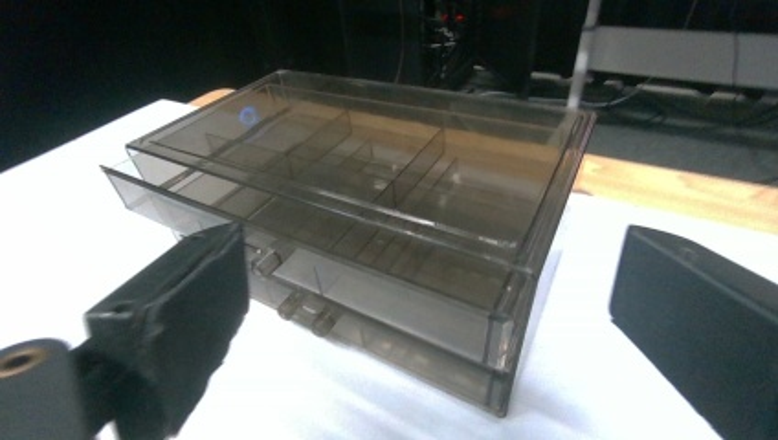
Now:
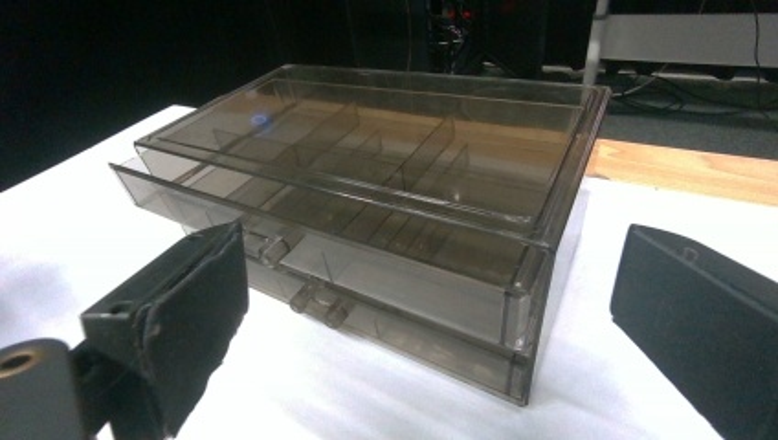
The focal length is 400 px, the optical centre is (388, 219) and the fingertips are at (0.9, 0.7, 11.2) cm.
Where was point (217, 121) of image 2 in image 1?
[209, 126]
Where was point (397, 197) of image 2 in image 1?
[384, 215]
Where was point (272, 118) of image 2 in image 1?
[263, 123]
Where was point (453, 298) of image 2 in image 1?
[440, 317]
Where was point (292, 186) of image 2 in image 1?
[280, 197]
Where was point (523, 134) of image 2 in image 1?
[511, 153]
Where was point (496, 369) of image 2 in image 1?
[477, 381]
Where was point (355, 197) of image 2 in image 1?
[343, 213]
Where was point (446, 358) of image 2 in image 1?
[428, 367]
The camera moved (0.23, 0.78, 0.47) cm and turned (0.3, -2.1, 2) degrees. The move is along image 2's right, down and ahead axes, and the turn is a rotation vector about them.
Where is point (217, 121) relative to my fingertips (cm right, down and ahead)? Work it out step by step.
Match in image 1: (209, 126)
Lens distortion: small, but the point shifts too little to triangulate reliably
Estimated depth ≈ 25.6 cm
Right of the camera = (x − centre x) × depth / focal length = (217 − 388) × 25.6 / 400 = -10.9 cm
Down from the camera = (y − centre y) × depth / focal length = (121 − 219) × 25.6 / 400 = -6.3 cm
From the fingertips = (right, down, depth) − fingertips = (-10.9, -6.3, 25.6) − (0.9, 0.7, 11.2) = (-11.8, -7.0, 14.4) cm
If I closed now, would that point be between the fingertips? no
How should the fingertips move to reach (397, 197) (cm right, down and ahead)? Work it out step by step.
Match in image 1: (384, 215)
Lens distortion: small
Without the rotation = (384, 215) rotated by (-0.3, 2.1, -2) degrees = (399, 217)
Shift in y = 217 − 197 = 20 px
Pixels from centre = 217 − 219 = -2 px
Depth = (focal length × move down − pixels from centre × move ahead) / shift = (400 × 0.78 − (-2) × 0.47) / 20 = (312 − (-0.94)) / 20 = 312.94 / 20 = 15.6 cm
Right of the camera = (x − centre x) × depth / focal length = (397 − 388) × 15.6 / 400 = 0.4 cm
Down from the camera = (y − centre y) × depth / focal length = (197 − 219) × 15.6 / 400 = -0.9 cm
From the fingertips = (right, down, depth) − fingertips = (0.4, -0.9, 15.6) − (0.9, 0.7, 11.2) = (-0.5, -1.6, 4.4) cm
If I closed now, would that point be between the fingertips? no
